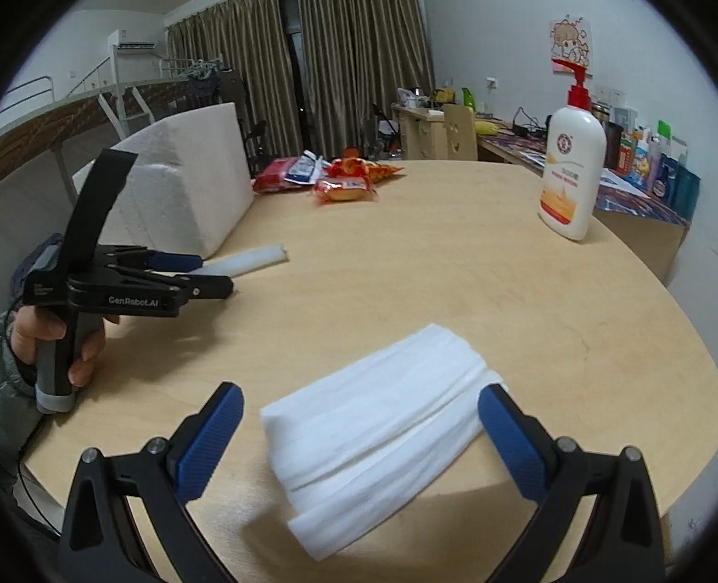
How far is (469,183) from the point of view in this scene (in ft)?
1.233

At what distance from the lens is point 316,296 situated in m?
0.207

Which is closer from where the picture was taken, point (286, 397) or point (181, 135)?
point (286, 397)

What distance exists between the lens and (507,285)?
19.7 cm

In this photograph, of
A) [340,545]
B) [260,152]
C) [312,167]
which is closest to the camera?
[340,545]

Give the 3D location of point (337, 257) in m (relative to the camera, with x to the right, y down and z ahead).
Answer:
(-0.019, -0.030, 0.246)

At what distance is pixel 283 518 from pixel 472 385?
109 mm

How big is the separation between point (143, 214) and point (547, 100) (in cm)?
161.0

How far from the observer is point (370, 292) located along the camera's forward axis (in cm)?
20.5

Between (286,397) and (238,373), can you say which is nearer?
(286,397)

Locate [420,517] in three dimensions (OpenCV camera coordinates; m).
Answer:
(0.026, 0.095, 0.088)

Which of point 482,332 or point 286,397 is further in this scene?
point 482,332

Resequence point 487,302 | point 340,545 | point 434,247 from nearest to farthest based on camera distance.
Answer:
1. point 340,545
2. point 487,302
3. point 434,247

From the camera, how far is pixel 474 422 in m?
0.109

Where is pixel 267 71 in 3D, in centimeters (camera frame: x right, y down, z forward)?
(-111.8, -273.0, 255.1)

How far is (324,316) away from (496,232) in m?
0.194

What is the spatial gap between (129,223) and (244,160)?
0.613 ft

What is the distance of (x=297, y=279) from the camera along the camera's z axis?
226mm

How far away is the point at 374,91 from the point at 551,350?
3595 millimetres

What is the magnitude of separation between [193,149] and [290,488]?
29.4cm

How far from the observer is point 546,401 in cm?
12.0

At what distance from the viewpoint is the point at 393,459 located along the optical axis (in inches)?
3.85

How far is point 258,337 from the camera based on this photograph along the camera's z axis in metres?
0.180
